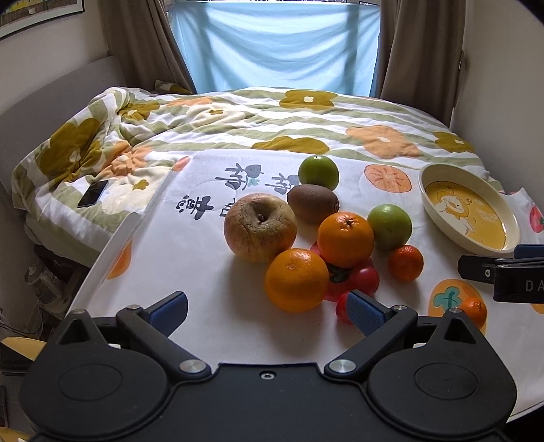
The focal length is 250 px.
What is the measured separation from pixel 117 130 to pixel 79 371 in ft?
3.68

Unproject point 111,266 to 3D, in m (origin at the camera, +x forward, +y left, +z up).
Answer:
(0.248, 0.178, -0.035)

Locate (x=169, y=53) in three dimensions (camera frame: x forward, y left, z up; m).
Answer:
(1.240, 0.640, 1.182)

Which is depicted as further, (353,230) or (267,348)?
(353,230)

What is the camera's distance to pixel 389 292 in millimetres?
240

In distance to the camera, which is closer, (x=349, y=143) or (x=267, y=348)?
(x=267, y=348)

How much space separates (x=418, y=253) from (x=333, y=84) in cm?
155.5

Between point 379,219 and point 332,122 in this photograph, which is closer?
point 379,219

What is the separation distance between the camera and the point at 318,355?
203mm

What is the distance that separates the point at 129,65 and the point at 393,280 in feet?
6.24

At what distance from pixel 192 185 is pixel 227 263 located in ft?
0.54

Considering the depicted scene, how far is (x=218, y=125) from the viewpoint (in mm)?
954

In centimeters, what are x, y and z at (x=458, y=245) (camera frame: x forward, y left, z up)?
(27.5, -26.1, -1.3)

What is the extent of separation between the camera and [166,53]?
1232mm

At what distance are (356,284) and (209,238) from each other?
0.17 metres

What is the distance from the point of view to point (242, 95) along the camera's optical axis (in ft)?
3.85

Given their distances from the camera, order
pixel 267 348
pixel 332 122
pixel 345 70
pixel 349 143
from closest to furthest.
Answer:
pixel 267 348 < pixel 349 143 < pixel 332 122 < pixel 345 70

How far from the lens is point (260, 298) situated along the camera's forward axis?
245 millimetres

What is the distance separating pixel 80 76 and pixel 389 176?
5.091 ft

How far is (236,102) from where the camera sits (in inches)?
43.79

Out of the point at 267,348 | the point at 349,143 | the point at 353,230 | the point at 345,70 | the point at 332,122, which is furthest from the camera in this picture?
the point at 345,70

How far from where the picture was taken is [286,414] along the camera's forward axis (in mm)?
46

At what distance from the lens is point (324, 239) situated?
24.9 cm
